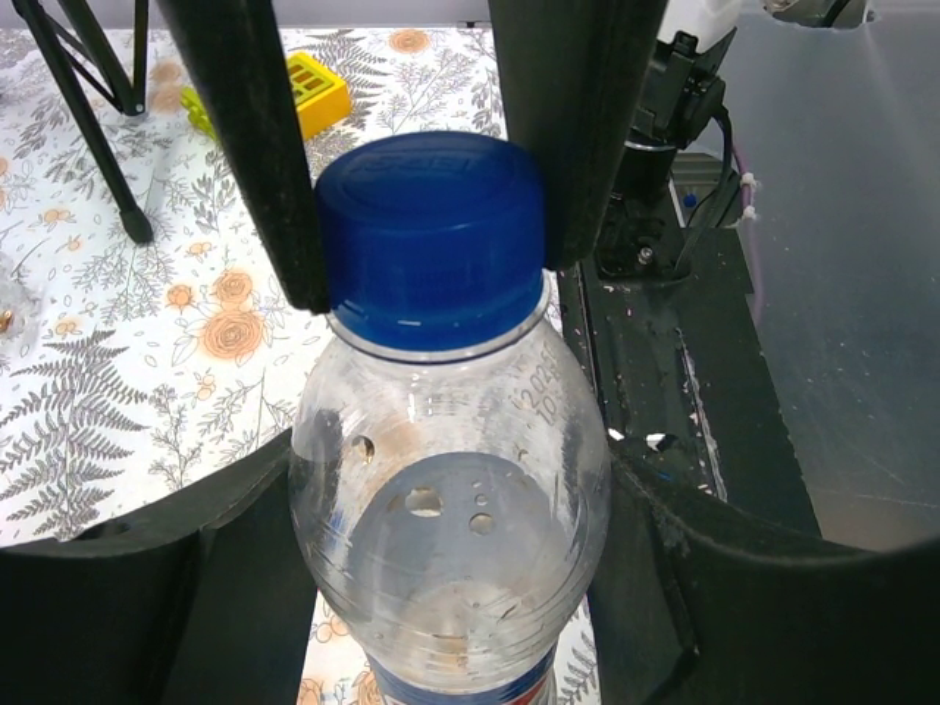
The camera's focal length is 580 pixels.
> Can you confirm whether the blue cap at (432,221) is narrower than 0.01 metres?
No.
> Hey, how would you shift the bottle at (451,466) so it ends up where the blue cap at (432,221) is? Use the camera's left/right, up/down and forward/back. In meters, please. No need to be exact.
Left 0.00 metres / up 0.03 metres / back 0.02 metres.
